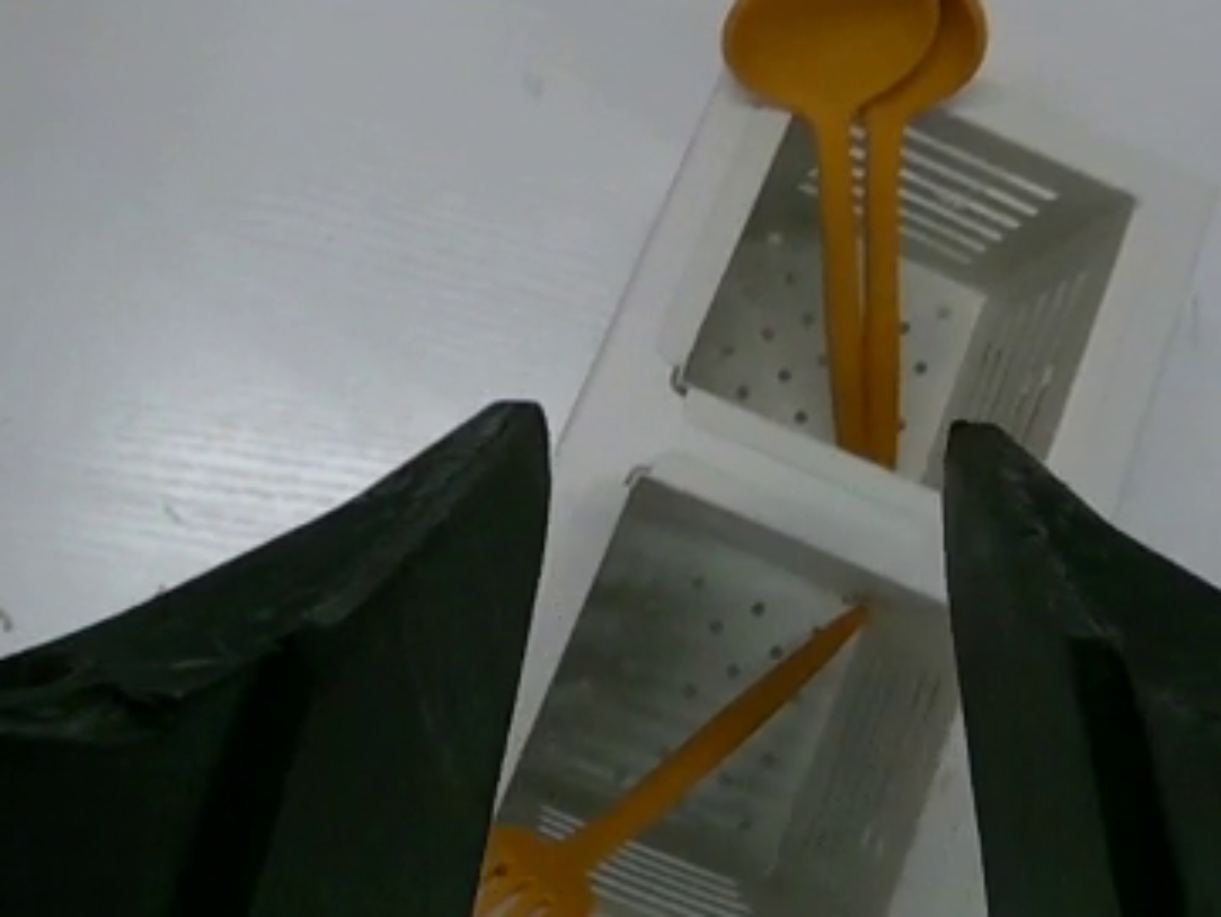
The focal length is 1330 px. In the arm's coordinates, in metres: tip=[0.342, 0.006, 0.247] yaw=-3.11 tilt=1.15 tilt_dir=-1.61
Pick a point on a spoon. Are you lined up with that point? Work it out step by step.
Spoon: pixel (833, 25)
Where the gripper would land, going straight down: (639, 563)
Error right in the picture ≈ 0.026 m
Error up in the picture ≈ 0.091 m
Picture right, in the arm's axes = (cos(yaw), sin(yaw)) = (cos(-3.11), sin(-3.11)) = (-1.000, -0.032)
Picture up, in the arm's axes = (-sin(yaw), cos(yaw)) = (0.032, -1.000)
Move = error right × picture right + error up × picture up = 0.026 × (-1.000, -0.032) + 0.091 × (0.032, -1.000) = (-0.023, -0.092) m
Target = tip + move = (0.342, 0.006) + (-0.023, -0.092) = (0.319, -0.086) m
Length of the move = √((-0.023)² + (-0.092)²) = 0.095 m
Lined up (within 0.02 m)? 0.095 ≥ 0.02, so no
